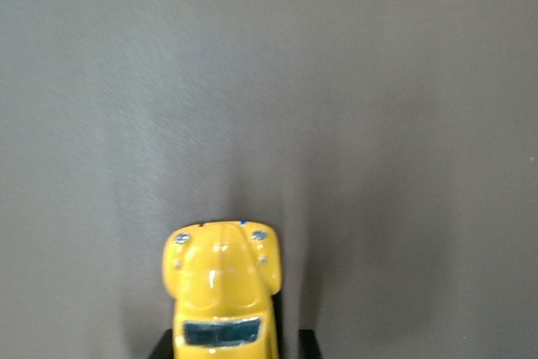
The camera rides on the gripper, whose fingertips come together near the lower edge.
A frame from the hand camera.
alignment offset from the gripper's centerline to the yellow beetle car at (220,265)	Left by 0.2 inches, then up by 1.9 inches
